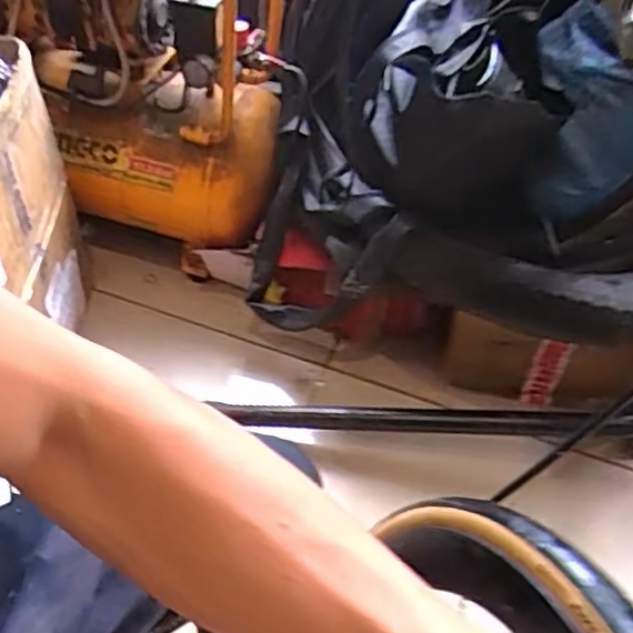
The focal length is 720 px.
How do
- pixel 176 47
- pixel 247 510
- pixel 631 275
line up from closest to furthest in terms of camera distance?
pixel 247 510
pixel 631 275
pixel 176 47

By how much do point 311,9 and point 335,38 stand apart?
0.062 metres

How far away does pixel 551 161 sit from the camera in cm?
105.0

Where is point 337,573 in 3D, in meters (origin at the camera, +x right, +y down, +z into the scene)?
(0.007, 0.101, 0.280)

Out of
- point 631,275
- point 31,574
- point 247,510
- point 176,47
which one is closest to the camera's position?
point 247,510

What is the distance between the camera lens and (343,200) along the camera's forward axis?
1.137m

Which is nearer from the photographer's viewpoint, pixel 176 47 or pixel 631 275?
pixel 631 275

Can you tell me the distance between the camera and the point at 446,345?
1.279m

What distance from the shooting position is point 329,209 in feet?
3.834

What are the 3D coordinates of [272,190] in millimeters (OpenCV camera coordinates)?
(-83, -210, 1236)

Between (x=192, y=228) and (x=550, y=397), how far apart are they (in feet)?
2.214

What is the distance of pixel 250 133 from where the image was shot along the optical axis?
1212mm

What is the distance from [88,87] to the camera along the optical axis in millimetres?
1231

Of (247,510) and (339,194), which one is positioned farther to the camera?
(339,194)

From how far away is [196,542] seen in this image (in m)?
0.274

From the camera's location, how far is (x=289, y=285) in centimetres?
129.0

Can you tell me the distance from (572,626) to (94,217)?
1181 millimetres

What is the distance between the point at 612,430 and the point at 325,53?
0.764 metres

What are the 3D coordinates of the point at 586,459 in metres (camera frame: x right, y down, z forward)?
(0.423, 0.236, 1.255)

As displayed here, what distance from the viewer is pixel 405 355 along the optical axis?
132.7cm

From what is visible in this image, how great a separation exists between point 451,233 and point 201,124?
430 millimetres

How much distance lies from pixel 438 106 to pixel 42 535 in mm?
752

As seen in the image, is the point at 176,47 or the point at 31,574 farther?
the point at 176,47
